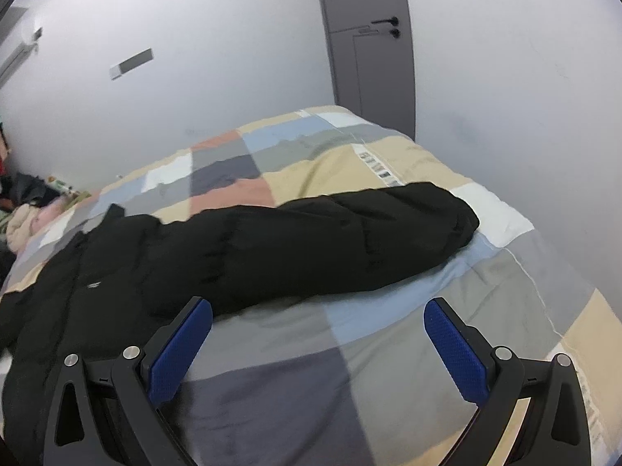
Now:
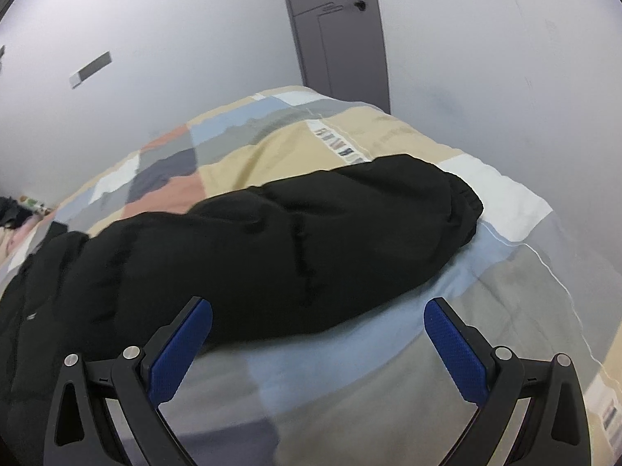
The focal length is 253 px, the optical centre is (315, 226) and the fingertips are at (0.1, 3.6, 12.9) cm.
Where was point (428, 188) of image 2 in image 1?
[444, 208]
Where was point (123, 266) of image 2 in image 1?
[227, 242]
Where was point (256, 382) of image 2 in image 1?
[331, 321]
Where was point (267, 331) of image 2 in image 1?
[341, 289]
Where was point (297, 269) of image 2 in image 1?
[365, 249]
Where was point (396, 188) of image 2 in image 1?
[423, 205]
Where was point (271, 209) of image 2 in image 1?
[348, 212]
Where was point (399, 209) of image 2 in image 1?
[424, 219]
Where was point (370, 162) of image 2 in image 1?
[404, 186]
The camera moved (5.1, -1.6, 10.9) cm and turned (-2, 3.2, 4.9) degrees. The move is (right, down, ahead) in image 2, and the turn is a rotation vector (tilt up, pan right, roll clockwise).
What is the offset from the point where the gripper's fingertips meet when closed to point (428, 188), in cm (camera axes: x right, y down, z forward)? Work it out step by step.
In image 1: (444, 208)
Lens distortion: too large to triangulate
Depth ≈ 19.7 cm
Right of the camera ≈ 9.6 cm
Down from the camera ≈ -3.2 cm
From the fingertips = (right, down, depth) − fingertips = (9.6, -3.2, 19.7) − (0.1, 3.6, 12.9) = (9.5, -6.8, 6.8) cm
Between the fingers? no
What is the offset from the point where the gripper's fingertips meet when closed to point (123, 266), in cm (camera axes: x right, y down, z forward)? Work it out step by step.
In image 1: (227, 242)
Lens distortion: too large to triangulate
Depth ≈ 16.2 cm
Right of the camera ≈ -15.9 cm
Down from the camera ≈ 3.3 cm
From the fingertips = (right, down, depth) − fingertips = (-15.9, 3.3, 16.2) − (0.1, 3.6, 12.9) = (-16.0, -0.3, 3.3) cm
Between the fingers? no
